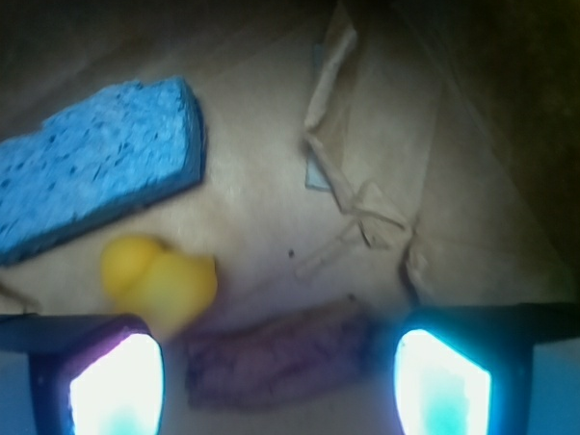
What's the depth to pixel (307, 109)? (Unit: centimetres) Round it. Approximately 11cm.
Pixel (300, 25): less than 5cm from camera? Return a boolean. false
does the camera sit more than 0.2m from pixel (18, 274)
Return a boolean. false
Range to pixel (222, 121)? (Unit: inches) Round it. 4in from the camera.
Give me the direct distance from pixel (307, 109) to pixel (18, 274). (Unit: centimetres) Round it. Best guess: 11cm.
